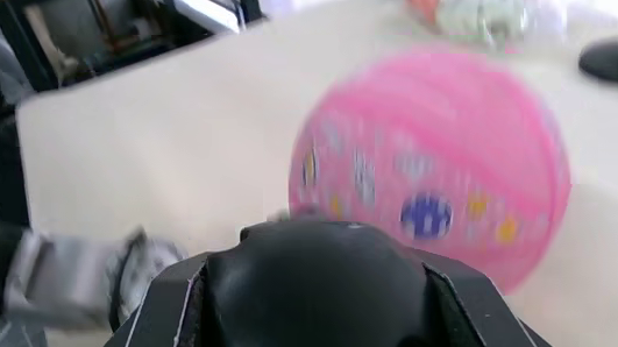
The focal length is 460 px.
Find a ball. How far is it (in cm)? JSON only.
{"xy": [432, 149], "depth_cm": 24.0}
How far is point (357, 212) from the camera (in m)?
0.257
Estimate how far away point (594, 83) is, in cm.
50.1
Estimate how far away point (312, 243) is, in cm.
7.9
